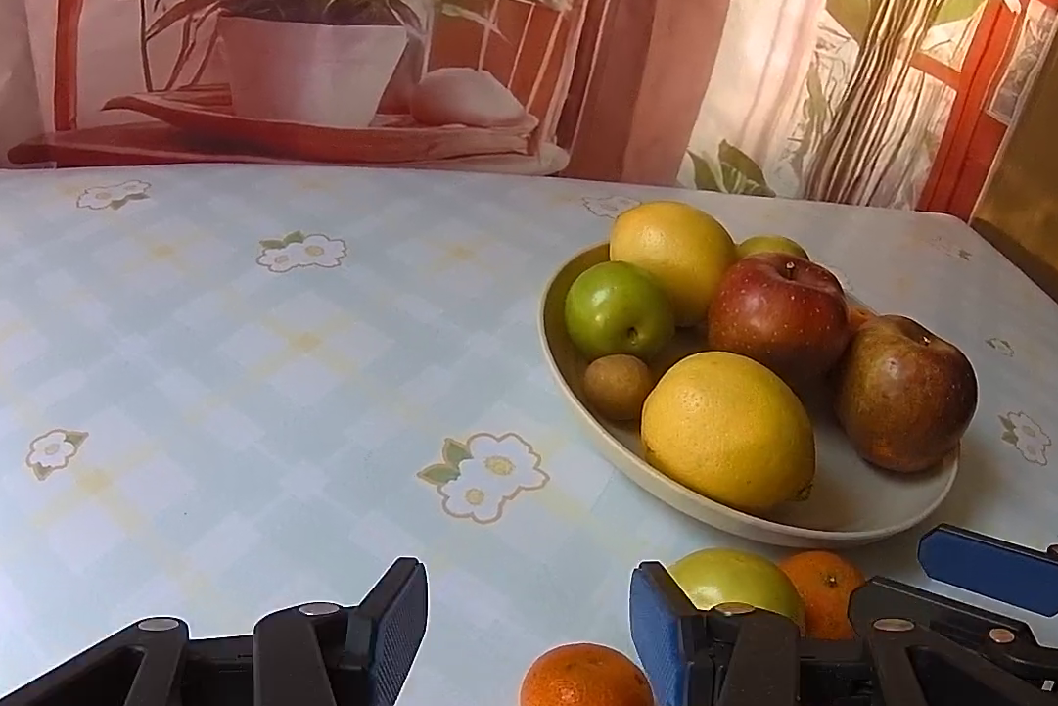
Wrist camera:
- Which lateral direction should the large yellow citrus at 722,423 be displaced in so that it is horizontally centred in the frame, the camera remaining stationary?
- left
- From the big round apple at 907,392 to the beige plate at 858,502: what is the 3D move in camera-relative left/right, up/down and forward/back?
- left by 15 millimetres; down by 45 millimetres; forward by 14 millimetres
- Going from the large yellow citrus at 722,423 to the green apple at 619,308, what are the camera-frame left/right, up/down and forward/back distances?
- left by 27 millimetres; up by 43 millimetres; forward by 53 millimetres
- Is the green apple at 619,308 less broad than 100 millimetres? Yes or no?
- yes
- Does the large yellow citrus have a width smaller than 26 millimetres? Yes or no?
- no
